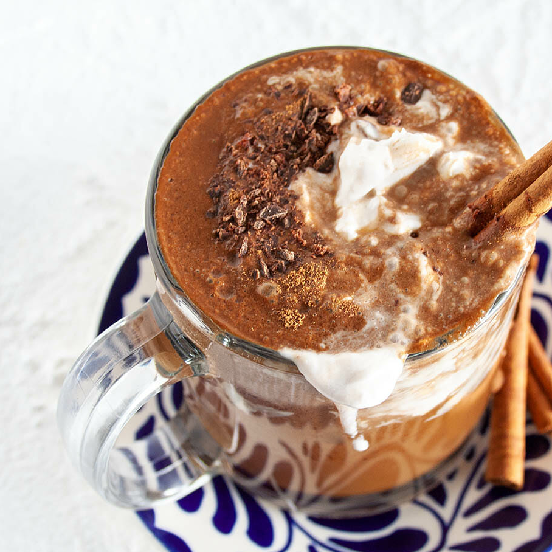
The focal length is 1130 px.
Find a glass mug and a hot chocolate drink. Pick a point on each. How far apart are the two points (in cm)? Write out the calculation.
Glass mug: at (265, 406), depth ≈ 26.7 cm
Hot chocolate drink: at (341, 264), depth ≈ 25.3 cm
Offset across the image ≈ 3.8 cm
Depth offset = 26.7 − 25.3 = 1.4 cm
Total distance = √(offset across the image² + depth offset²) = √(3.8² + 1.4²) = 4.0 cm
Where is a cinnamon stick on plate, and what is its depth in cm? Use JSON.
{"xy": [513, 399], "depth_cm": 32.4}
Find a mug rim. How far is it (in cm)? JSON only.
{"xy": [194, 308], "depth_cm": 25.0}
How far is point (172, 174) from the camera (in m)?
0.269
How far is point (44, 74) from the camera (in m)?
0.426
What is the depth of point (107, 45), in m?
0.432
